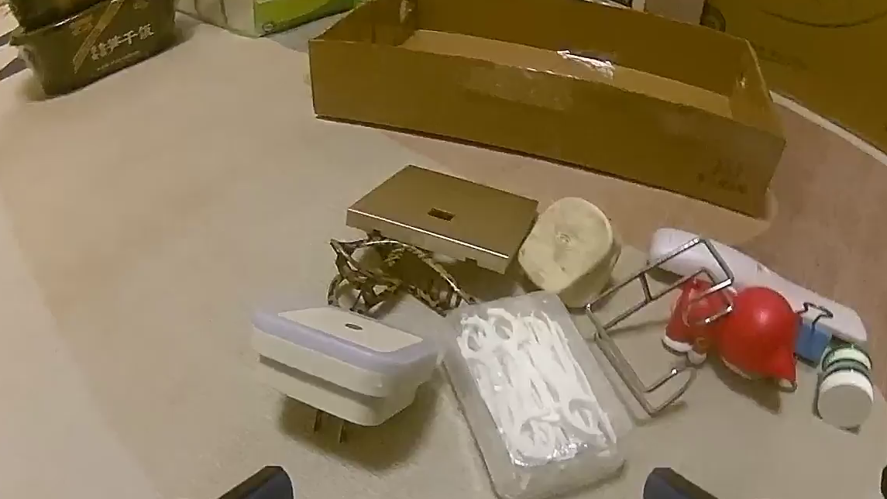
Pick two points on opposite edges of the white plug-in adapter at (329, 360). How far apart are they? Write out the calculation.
Actual span ≈ 6.6 cm
Edge pixels: (252, 332), (417, 392)
Apparent span = √((417 - 252)² + (392 - 332)²) = 176 px
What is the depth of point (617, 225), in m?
0.344
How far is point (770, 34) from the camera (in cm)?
49.3
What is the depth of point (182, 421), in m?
0.234
